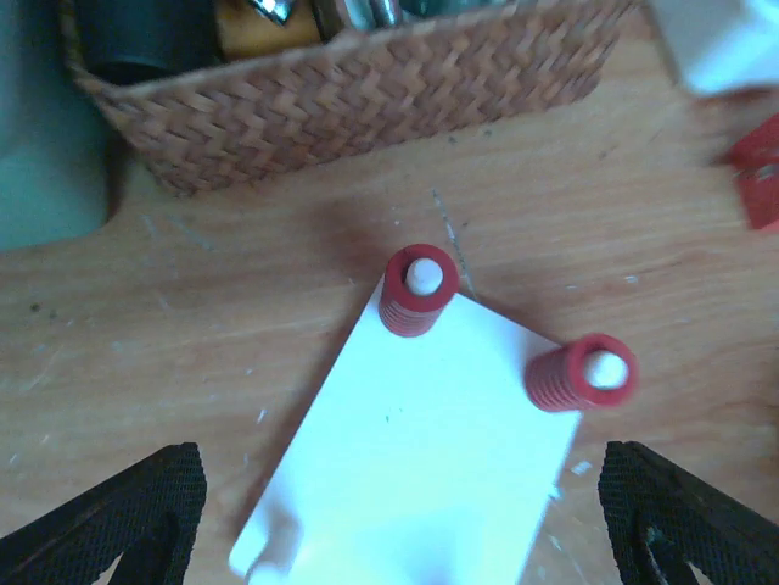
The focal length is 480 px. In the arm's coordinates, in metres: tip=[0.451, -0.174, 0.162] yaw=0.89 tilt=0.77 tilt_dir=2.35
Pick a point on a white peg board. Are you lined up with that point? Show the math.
White peg board: pixel (415, 475)
Where the gripper would land if lowered vertically: (374, 459)
Offset right in the picture ≈ 0.020 m
Offset up in the picture ≈ -0.007 m
Picture right, in the arm's axes = (cos(yaw), sin(yaw)) = (cos(0.89), sin(0.89)) = (0.629, 0.777)
Picture up, in the arm's axes = (-sin(yaw), cos(yaw)) = (-0.777, 0.629)
Move = offset right * picture right + offset up * picture up = 0.020 * (0.629, 0.777) + (-0.007) * (-0.777, 0.629) = (0.018, 0.011) m
Goal = tip + move = (0.451, -0.174) + (0.018, 0.011) = (0.469, -0.163) m
Length of the move = sqrt(0.018^2 + 0.011^2) = 0.021 m
Lined up (within 0.02 m)? 0.021 >= 0.02, so no
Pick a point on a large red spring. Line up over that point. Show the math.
Large red spring: pixel (407, 313)
Where the gripper would land if lowered vertically: (374, 459)
Offset right in the picture ≈ 0.012 m
Offset up in the picture ≈ 0.057 m
Picture right, in the arm's axes = (cos(yaw), sin(yaw)) = (cos(0.89), sin(0.89)) = (0.629, 0.777)
Picture up, in the arm's axes = (-sin(yaw), cos(yaw)) = (-0.777, 0.629)
Move = offset right * picture right + offset up * picture up = 0.012 * (0.629, 0.777) + 0.057 * (-0.777, 0.629) = (-0.037, 0.045) m
Goal = tip + move = (0.451, -0.174) + (-0.037, 0.045) = (0.414, -0.129) m
Length of the move = sqrt((-0.037)^2 + 0.045^2) = 0.058 m
Lined up before the move (within 0.02 m)? 0.058 >= 0.02, so no
